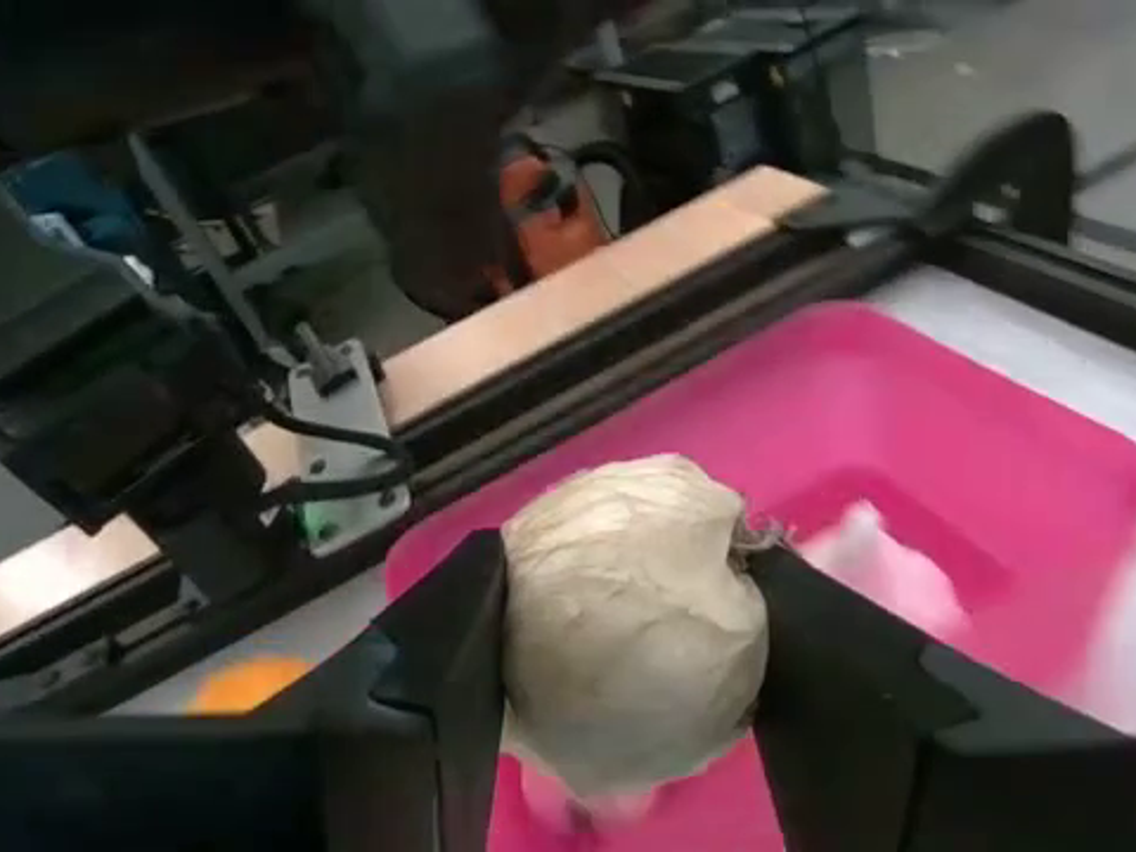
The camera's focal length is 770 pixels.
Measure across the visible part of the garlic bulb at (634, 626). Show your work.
Real size ≈ 4.0 cm
Opposite edges: (632, 463), (637, 794)
Apparent size = √((637 - 632)² + (794 - 463)²) = 331 px
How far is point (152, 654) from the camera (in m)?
0.34
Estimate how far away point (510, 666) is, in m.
0.09
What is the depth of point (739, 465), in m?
0.28
